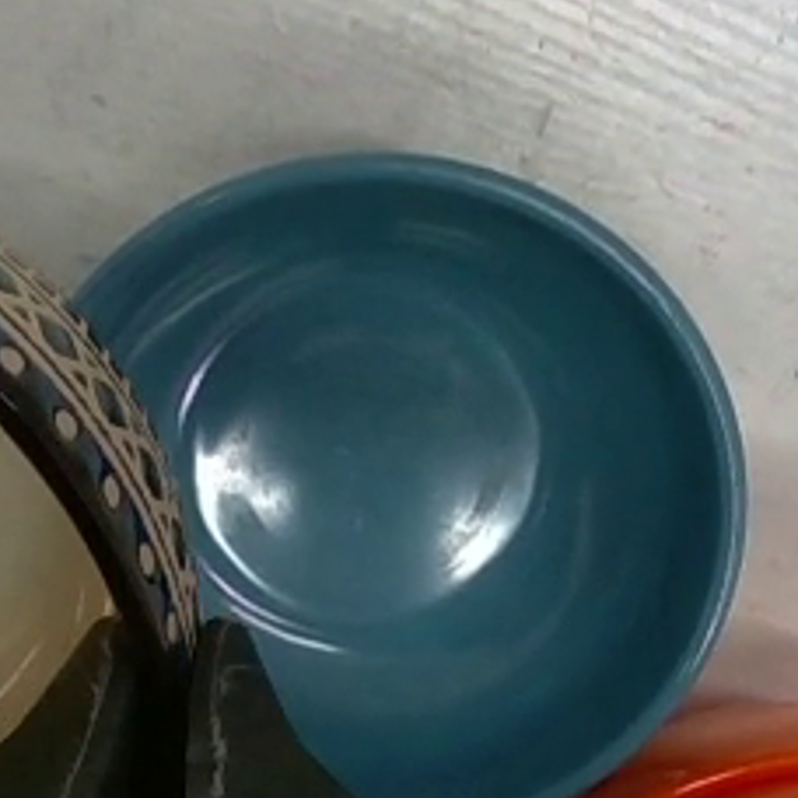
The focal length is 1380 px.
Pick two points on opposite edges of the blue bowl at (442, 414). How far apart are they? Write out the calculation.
Real size ~ 11.0 cm
Edge pixels: (298, 163), (605, 776)
Apparent size = sqrt((605 - 298)**2 + (776 - 163)**2) = 686 px
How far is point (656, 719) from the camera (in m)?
0.221
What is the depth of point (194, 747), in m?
0.110
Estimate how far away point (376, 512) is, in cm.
25.5
